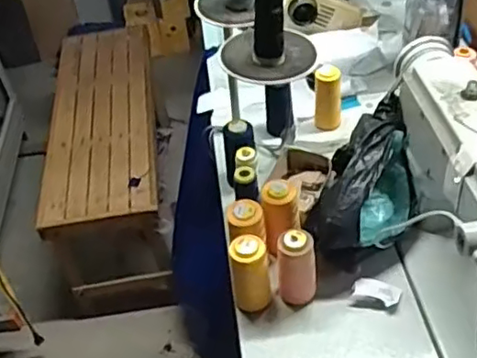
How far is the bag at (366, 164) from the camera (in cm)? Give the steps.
Endpoints: (397, 96), (327, 256)
True span ~ 24.7 cm
Apparent span = sqrt((397 - 327)**2 + (256 - 96)**2) = 175 px
Focal length ~ 610 px
Depth = focal length * true span / apparent span = 610 * 24.7 / 175 = 86.1 cm
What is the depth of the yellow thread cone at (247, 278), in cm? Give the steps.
Endpoints: (245, 234), (255, 312)
True span ~ 10.0 cm
Apparent span = sqrt((255 - 245)**2 + (312 - 234)**2) = 79 px
Depth = focal length * true span / apparent span = 610 * 10.0 / 79 = 77.2 cm
